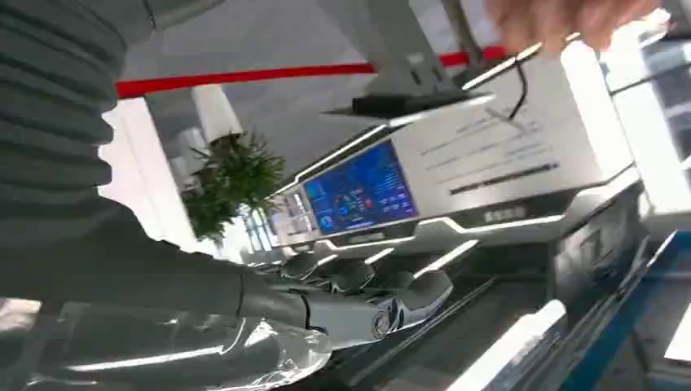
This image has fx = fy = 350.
<question>Estimate depth: the point at (413, 70).</question>
<answer>Roughly 90.0 cm</answer>
<question>Please report the distance between the lens and the point at (394, 110).</question>
<answer>Roughly 86.1 cm</answer>
<question>What is the depth value of the point at (369, 103)?</question>
<answer>Roughly 91.0 cm</answer>
